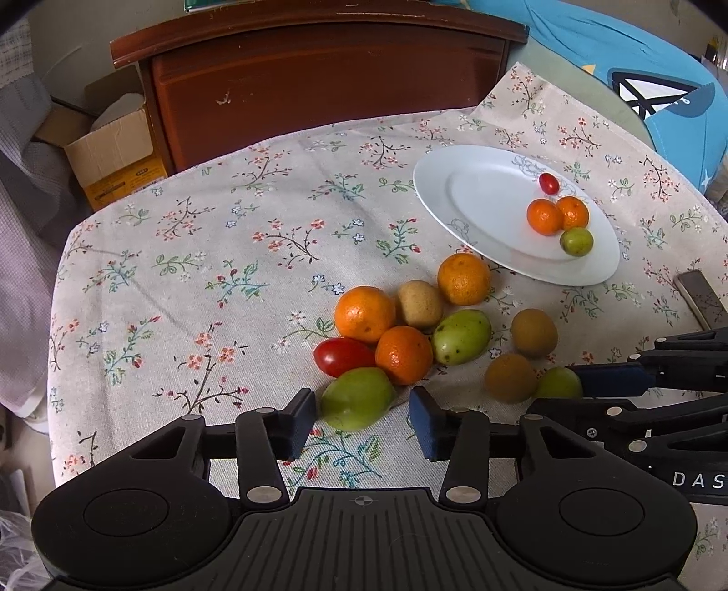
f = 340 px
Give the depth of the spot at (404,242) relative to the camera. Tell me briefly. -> The distance from the camera to the spot at (404,242) is 9.7 in.
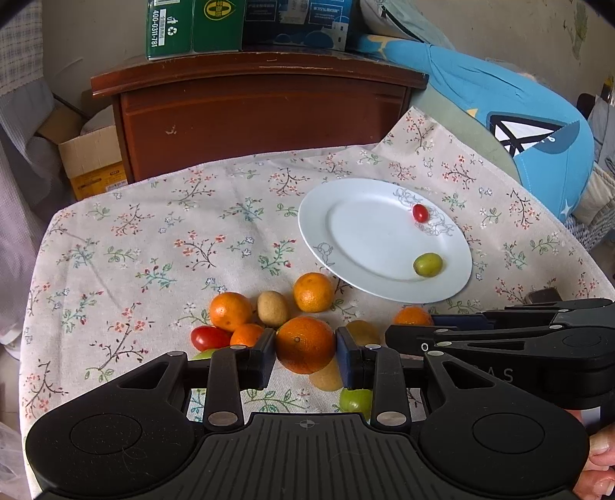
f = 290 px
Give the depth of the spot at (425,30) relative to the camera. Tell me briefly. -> The distance from the camera to the spot at (425,30) is 16.0 in.
